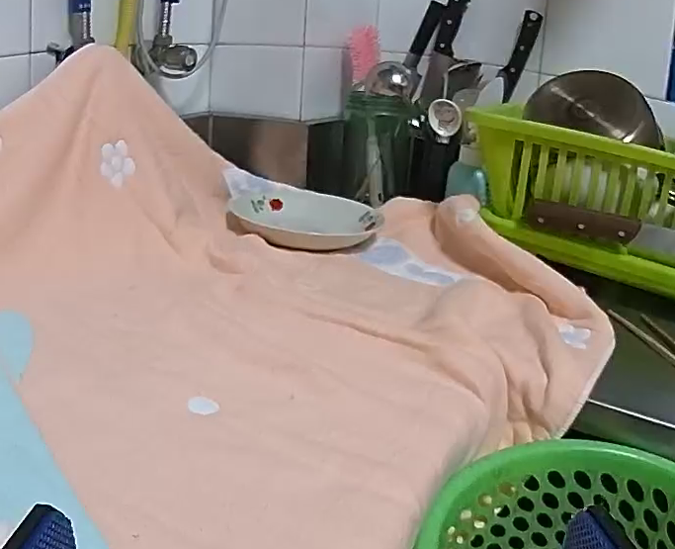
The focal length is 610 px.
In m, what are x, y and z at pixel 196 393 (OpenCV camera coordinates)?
(-0.096, 0.079, 0.400)

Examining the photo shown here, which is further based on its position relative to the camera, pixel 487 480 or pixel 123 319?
pixel 123 319

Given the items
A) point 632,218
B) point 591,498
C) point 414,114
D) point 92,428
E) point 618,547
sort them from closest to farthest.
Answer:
point 618,547
point 92,428
point 591,498
point 632,218
point 414,114

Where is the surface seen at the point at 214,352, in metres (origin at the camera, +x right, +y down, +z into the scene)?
(-0.092, 0.058, 0.450)

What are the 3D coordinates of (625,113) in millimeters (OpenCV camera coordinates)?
(329, -191, 631)

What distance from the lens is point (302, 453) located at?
0.348 meters

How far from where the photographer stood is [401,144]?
854 millimetres

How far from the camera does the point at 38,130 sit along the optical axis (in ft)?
1.882

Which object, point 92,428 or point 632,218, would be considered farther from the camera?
point 632,218

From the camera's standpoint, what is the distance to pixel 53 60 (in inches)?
24.68

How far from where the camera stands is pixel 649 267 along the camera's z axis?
57.6 centimetres

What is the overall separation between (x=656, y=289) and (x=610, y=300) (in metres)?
0.056

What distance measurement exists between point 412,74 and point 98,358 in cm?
58.2

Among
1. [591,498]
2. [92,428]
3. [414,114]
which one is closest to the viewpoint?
[92,428]

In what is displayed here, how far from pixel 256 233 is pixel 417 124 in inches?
11.97

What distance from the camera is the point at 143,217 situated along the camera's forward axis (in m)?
0.616

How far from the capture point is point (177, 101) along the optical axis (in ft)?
2.747

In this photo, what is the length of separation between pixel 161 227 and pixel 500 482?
0.416 metres

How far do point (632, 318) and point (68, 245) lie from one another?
0.589 m

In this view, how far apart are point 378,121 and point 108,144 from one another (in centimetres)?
38.4

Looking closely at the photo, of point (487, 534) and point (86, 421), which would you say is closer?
point (86, 421)

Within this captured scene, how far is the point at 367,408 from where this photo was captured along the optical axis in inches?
15.59

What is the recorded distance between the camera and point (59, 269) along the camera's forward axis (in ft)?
1.811
